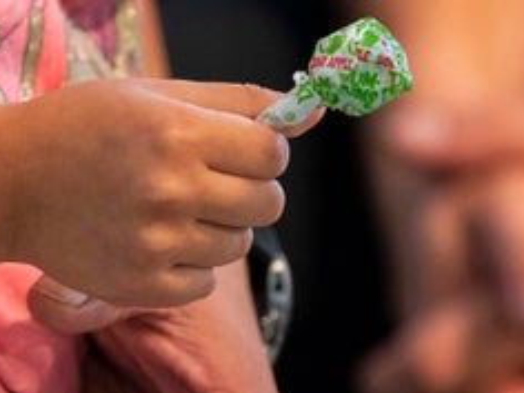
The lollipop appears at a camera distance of sixty-six centimetres.
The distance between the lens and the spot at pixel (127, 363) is eighty-one centimetres.
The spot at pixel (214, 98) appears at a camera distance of sixty-nine centimetres.
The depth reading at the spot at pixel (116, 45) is eighty-five centimetres.
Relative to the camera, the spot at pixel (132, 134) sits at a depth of sixty-six centimetres.
